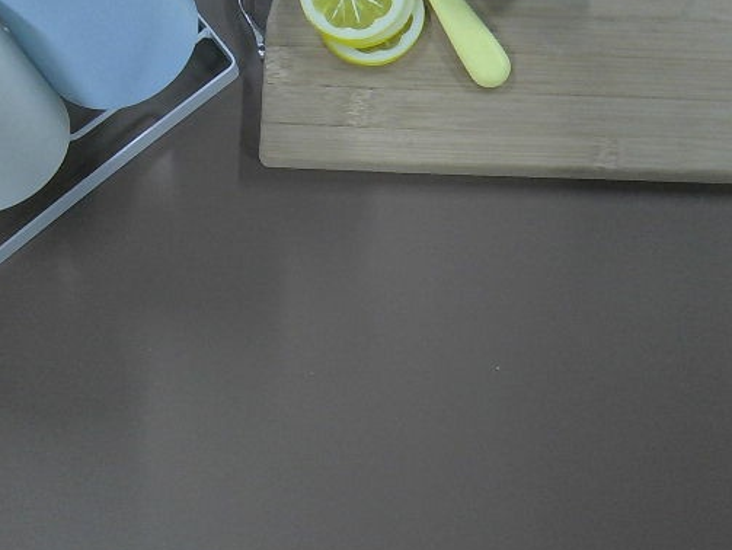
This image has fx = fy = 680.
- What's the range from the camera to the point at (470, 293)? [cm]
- Roughly 37.1 cm from the viewpoint.
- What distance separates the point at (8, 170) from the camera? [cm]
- Maybe 27.4 cm.
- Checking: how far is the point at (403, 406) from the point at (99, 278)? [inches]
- It comes to 7.1 in.
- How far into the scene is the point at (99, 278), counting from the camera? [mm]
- 369 mm.
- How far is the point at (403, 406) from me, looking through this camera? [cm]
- I'd say 36.4 cm.
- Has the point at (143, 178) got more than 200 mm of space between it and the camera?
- Yes
